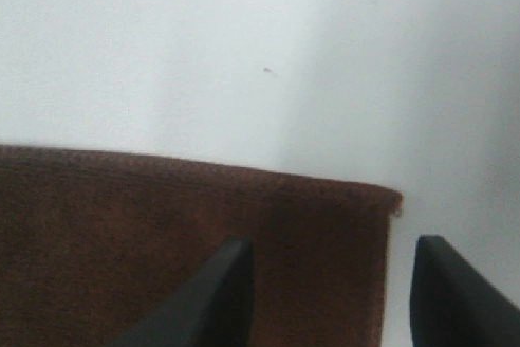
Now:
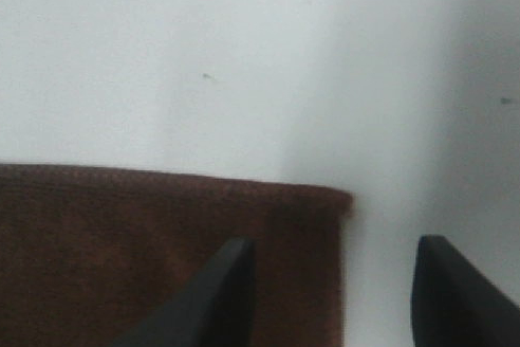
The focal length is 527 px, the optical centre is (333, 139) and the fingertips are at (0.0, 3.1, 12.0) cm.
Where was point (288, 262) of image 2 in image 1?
[336, 259]
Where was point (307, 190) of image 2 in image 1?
[357, 188]
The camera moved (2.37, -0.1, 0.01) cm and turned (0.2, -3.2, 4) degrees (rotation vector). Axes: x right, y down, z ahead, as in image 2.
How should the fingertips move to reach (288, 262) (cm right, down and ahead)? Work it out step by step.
In image 1: (336, 259)
Lens distortion: small
Without the rotation = (336, 259) rotated by (-0.2, 3.2, -4) degrees = (374, 260)
Disparity in x = 374 − 288 = 86 px
Pixels from centre = 374 − 333 = 41 px
Depth = (focal length × move right − pixels from centre × move ahead) / disparity = (527 × 2.37 − 41 × 0.01) / 86 = (1248.99 − 0.41) / 86 = 1248.58 / 86 = 14.5 cm
Right of the camera = (x − centre x) × depth / focal length = (288 − 333) × 14.5 / 527 = -1.2 cm
Down from the camera = (y − centre y) × depth / focal length = (262 − 139) × 14.5 / 527 = 3.4 cm
Offset = (right, down, depth) − fingertips = (-1.2, 3.4, 14.5) − (0.0, 3.1, 12.0) = (-1.2, 0.3, 2.5) cm
Is that point where the fingertips would close? no
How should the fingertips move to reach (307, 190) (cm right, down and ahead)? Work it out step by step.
In image 1: (357, 188)
Lens distortion: small
Without the rotation = (357, 188) rotated by (-0.2, 3.2, -4) degrees = (390, 187)
Disparity in x = 390 − 307 = 83 px
Pixels from centre = 390 − 333 = 57 px
Depth = (focal length × move right − pixels from centre × move ahead) / disparity = (527 × 2.37 − 57 × 0.01) / 83 = (1248.99 − 0.57) / 83 = 1248.42 / 83 = 15.0 cm
Right of the camera = (x − centre x) × depth / focal length = (307 − 333) × 15.0 / 527 = -0.7 cm
Down from the camera = (y − centre y) × depth / focal length = (190 − 139) × 15.0 / 527 = 1.5 cm
Offset = (right, down, depth) − fingertips = (-0.7, 1.5, 15.0) − (0.0, 3.1, 12.0) = (-0.7, -1.6, 3.0) cm
Is that point where the fingertips would close? no
